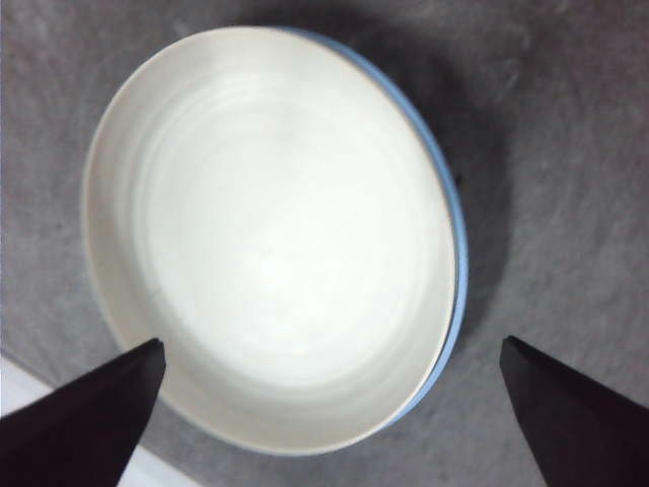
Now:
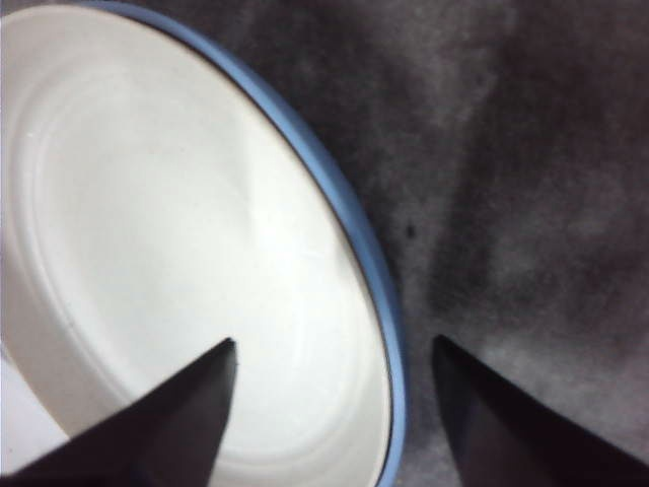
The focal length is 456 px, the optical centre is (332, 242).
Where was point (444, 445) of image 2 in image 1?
[478, 345]
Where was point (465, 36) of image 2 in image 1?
[500, 52]
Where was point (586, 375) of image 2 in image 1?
[579, 264]
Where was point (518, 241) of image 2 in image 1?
[533, 177]
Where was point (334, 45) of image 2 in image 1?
[412, 59]
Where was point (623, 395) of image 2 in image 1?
[603, 274]
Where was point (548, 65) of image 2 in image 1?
[549, 67]
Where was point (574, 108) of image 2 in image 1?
[565, 91]
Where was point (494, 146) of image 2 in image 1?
[517, 117]
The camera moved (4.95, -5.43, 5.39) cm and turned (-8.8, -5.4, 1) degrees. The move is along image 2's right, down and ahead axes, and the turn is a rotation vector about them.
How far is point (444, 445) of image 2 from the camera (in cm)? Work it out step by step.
Match in image 1: (478, 345)
Lens distortion: small
With the camera's turn undone = (478, 345) rotated by (8.8, 5.4, -1) degrees = (524, 273)
Parallax in y = 273 − 445 = -172 px
Pixels from centre = 273 − 242 = 31 px
Depth = (focal length × move down − pixels from centre × move ahead) / parallax = (456 × (-5.43) − 31 × 5.39) / (-172) = (-2476.08 − 167.09) / (-172) = -2643.17 / (-172) = 15.4 cm
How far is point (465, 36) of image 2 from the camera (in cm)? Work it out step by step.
Match in image 1: (500, 52)
Lens distortion: small
With the camera's turn undone = (500, 52) rotated by (8.8, 5.4, -1) degrees = (563, -51)
Parallax in x = 563 − 465 = 98 px
Pixels from centre = 563 − 332 = 231 px
Depth = (focal length × move right − pixels from centre × move ahead) / parallax = (456 × 4.95 − 231 × 5.39) / 98 = (2257.2 − 1245.09) / 98 = 1012.11 / 98 = 10.3 cm
